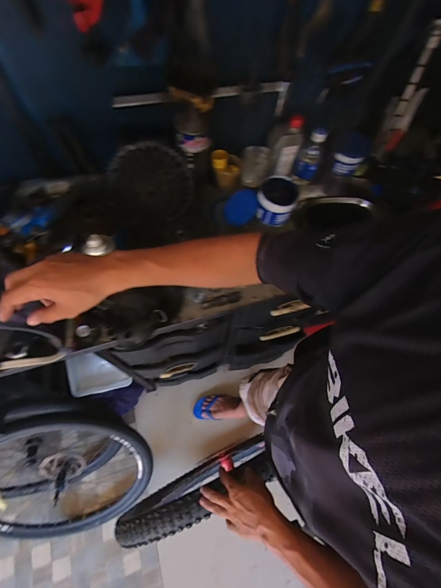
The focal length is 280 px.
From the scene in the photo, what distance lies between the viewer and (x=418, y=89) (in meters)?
0.71

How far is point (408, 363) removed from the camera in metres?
0.20

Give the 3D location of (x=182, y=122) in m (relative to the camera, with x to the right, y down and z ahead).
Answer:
(-0.083, -0.370, 0.608)

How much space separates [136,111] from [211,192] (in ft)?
0.95

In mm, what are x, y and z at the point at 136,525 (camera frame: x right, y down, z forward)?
(-196, 542, 660)

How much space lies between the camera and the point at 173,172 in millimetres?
670

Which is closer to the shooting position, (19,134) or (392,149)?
(19,134)

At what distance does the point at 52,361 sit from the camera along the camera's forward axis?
1.663ft

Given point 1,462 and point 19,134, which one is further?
point 1,462

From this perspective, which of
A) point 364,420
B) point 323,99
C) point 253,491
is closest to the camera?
point 364,420

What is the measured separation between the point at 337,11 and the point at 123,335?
2.671 feet

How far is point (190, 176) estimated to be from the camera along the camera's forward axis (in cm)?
69.5

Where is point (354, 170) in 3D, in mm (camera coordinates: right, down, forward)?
(407, -374, 855)

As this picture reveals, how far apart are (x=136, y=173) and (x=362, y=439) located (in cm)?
64.4

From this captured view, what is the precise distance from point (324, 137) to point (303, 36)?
0.22 m

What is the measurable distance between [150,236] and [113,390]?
795 millimetres

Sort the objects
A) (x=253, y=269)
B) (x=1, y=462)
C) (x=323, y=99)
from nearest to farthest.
(x=253, y=269), (x=323, y=99), (x=1, y=462)

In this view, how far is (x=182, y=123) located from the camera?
0.61 m

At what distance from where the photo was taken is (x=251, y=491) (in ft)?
1.76

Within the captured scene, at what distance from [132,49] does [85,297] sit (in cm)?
45.2

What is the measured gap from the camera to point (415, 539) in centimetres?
19.5

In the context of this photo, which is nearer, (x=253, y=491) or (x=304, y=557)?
(x=304, y=557)

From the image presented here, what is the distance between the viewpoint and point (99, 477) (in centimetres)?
115.3
